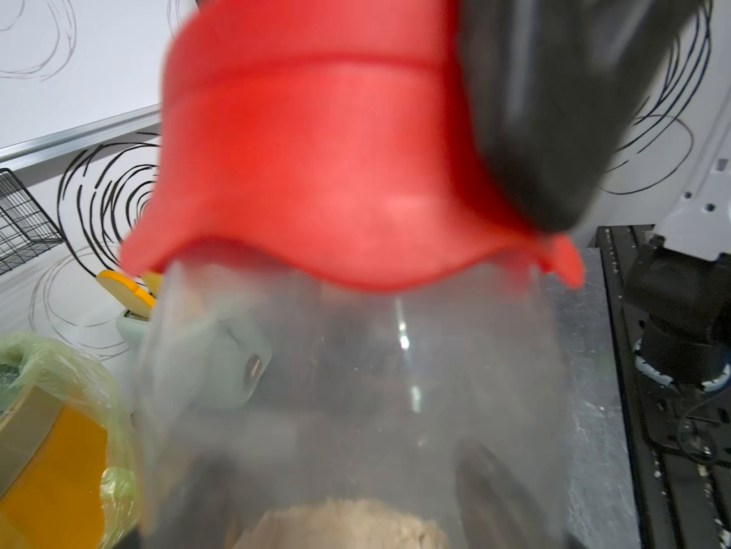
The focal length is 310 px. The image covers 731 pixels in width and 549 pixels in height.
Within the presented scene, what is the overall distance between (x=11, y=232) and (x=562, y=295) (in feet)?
2.78

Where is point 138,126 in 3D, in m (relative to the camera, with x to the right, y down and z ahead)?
(-0.425, -0.257, 0.542)

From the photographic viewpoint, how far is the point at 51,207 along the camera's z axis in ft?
1.53

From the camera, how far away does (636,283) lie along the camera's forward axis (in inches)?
12.40

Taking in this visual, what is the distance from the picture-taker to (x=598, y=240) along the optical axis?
581 mm

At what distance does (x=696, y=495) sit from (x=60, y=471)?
48.7 centimetres

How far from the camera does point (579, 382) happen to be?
383 mm

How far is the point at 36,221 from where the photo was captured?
45.0cm

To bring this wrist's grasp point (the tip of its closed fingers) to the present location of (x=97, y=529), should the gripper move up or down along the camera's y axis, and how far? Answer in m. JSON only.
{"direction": "down", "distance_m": 0.106}

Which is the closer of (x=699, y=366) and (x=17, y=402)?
(x=17, y=402)

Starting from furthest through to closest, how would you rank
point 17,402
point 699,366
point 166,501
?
1. point 699,366
2. point 166,501
3. point 17,402

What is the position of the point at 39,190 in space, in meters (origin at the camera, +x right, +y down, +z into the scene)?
(-0.524, -0.126, 0.454)

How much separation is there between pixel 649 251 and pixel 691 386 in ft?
0.49

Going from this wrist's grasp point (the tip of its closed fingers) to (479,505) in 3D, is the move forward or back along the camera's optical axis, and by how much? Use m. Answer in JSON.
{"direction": "back", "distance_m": 0.021}

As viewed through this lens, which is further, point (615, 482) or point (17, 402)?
point (615, 482)

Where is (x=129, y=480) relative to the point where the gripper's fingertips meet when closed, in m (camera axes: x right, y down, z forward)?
(-0.162, 0.086, 0.111)

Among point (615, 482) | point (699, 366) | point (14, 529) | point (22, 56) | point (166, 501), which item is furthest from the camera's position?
point (22, 56)

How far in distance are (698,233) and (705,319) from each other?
0.07 metres

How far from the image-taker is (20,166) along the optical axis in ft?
1.35

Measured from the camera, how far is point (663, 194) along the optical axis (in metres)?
0.55

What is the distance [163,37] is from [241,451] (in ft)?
2.55

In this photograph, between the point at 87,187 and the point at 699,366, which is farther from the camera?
the point at 87,187

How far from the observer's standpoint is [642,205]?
1.851 ft

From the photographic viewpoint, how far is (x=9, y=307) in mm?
429

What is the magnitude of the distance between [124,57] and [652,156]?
929 mm

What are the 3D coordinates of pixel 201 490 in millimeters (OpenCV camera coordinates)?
(-39, 48, 69)

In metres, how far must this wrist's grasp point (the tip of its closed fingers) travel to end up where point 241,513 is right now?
0.09
